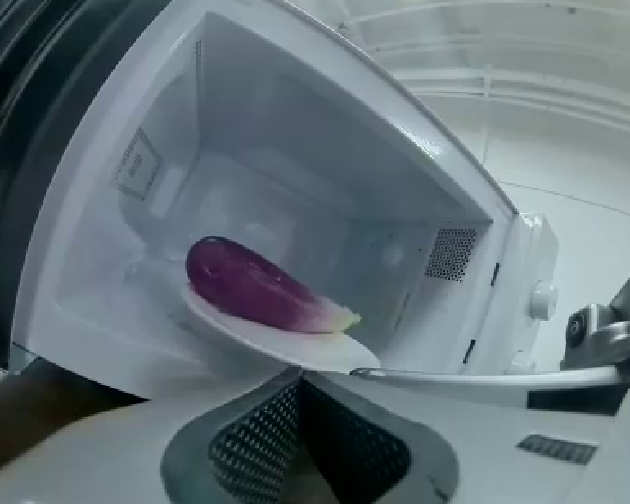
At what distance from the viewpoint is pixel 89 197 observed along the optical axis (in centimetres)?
8.8

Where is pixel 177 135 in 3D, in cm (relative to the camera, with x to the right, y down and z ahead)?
(-14.3, -12.2, 22.2)

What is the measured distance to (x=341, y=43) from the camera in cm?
12.5

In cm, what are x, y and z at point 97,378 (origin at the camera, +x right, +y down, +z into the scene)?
(-11.0, 6.6, 9.3)

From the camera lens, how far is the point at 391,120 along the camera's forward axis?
0.146 metres

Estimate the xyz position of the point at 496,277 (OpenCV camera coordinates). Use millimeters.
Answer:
(181, 26, 216)

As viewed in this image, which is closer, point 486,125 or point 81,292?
point 81,292

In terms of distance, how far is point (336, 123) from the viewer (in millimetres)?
169

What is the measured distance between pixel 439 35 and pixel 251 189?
2809mm

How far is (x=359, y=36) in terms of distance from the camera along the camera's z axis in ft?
7.082

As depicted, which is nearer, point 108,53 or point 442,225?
point 108,53

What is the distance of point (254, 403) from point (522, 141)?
268.5 centimetres

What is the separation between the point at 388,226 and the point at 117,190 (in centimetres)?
31.1

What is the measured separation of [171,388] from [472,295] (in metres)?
0.241

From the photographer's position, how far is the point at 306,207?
39.3 cm

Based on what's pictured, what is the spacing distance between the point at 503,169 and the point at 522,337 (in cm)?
223.7

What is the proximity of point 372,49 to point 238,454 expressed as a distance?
3.139 metres

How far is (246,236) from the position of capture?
0.374m

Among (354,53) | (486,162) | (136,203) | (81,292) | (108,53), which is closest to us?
(108,53)

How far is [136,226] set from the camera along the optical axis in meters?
0.236

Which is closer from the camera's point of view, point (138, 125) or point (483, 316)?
point (138, 125)

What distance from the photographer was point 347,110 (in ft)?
0.481

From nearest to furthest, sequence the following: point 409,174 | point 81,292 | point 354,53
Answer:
point 81,292 < point 354,53 < point 409,174
